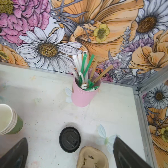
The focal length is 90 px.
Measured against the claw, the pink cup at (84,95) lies right.
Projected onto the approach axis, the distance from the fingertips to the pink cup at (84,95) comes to 26.2 centimeters.
